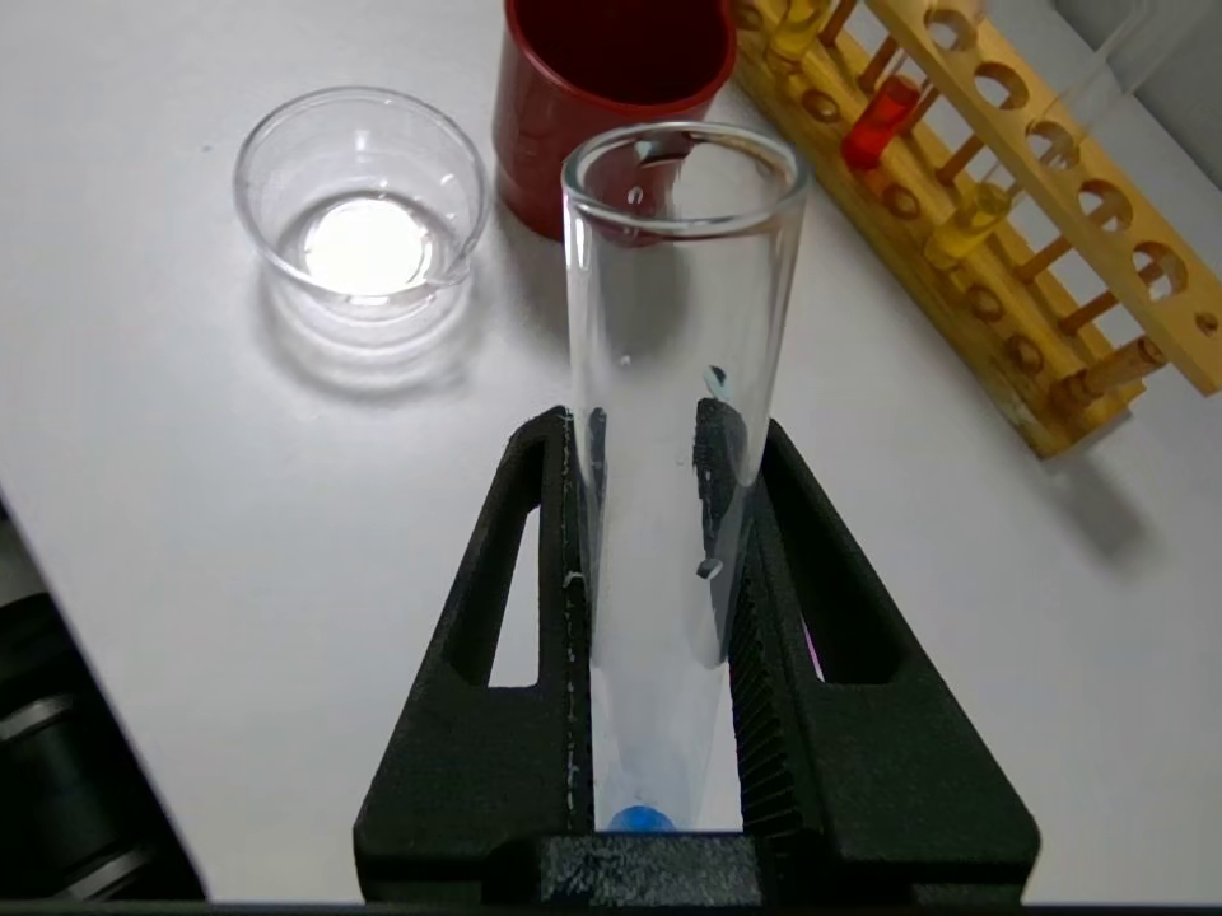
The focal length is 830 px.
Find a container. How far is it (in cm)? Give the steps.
Location: (260, 242)
Edge pixels: (297, 98), (434, 295)
Span in the image = √((434 − 297)² + (295 − 98)²) = 240 px
Actual span ≈ 8.8 cm
Depth = focal length × actual span ÷ span in the image = 830 × 8.8 ÷ 240 = 30.4 cm
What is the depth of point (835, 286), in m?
0.37
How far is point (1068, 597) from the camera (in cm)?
34.4
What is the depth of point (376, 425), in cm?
30.9
